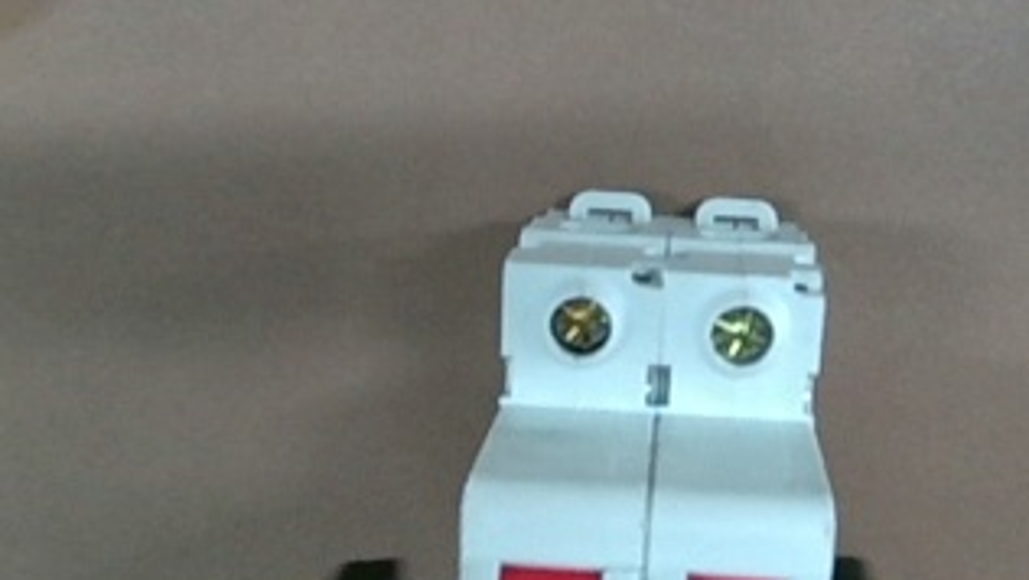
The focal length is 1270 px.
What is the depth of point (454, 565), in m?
0.189
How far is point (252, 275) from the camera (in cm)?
18.2
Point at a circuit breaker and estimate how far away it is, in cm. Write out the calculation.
Pixel: (649, 487)
Edges: (460, 548), (835, 555)
Size in the image = √((835 - 460)² + (555 - 548)²) = 375 px
Physical size ≈ 3.5 cm
Depth = focal length × physical size / size in the image = 1270 × 3.5 / 375 = 11.9 cm
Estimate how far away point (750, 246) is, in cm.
15.0
